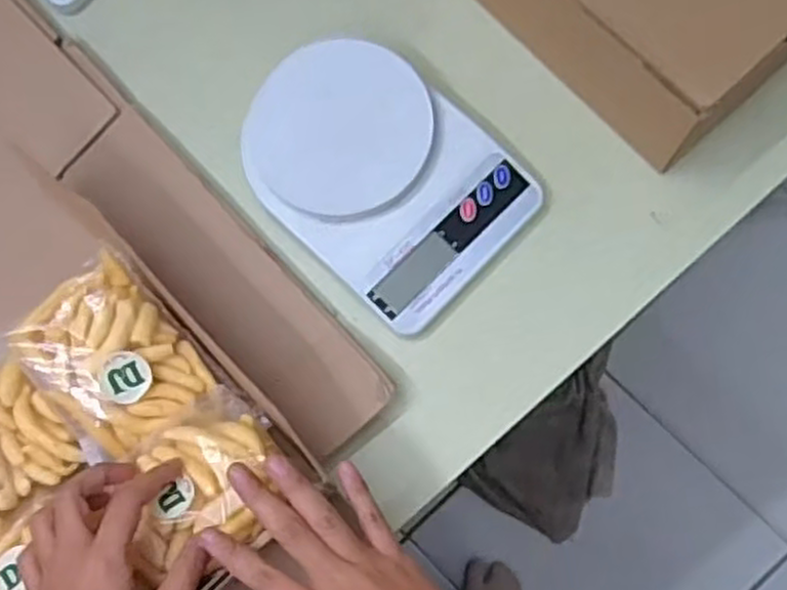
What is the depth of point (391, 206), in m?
0.47
